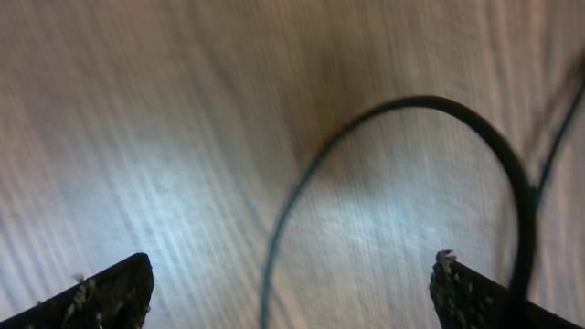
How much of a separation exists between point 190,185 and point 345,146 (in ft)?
0.30

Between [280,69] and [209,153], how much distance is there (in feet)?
0.20

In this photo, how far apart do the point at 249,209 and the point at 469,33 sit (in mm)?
149

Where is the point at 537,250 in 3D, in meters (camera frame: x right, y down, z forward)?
(0.141, 0.049, 0.169)

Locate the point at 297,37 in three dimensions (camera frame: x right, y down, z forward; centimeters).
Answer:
(0.2, -6.6, 15.1)

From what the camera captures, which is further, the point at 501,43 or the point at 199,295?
the point at 199,295

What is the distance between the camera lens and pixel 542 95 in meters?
0.15

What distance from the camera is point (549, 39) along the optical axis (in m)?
0.15

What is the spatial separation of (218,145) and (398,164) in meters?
0.10

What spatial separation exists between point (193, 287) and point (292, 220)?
78 millimetres

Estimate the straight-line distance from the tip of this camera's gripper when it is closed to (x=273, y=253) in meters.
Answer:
0.09

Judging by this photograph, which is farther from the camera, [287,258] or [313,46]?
[287,258]

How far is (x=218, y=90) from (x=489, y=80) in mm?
142

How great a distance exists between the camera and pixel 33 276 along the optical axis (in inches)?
7.48

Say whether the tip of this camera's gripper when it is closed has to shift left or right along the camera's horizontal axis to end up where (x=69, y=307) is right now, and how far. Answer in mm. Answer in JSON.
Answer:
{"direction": "left", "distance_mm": 46}

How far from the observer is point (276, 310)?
0.609ft

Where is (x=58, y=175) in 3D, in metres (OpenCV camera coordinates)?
(-0.139, 0.006, 0.174)

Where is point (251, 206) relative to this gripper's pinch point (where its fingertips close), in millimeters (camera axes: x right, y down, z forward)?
(-23, -10, 77)

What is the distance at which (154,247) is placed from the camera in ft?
0.59

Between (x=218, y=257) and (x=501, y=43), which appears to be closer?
(x=501, y=43)

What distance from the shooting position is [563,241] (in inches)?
6.61

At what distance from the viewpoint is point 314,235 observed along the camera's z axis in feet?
0.57

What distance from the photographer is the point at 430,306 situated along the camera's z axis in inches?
7.08

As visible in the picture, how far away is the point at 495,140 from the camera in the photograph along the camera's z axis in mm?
158

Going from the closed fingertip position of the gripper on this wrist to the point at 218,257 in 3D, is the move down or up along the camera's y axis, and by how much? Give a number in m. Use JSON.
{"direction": "down", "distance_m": 0.022}
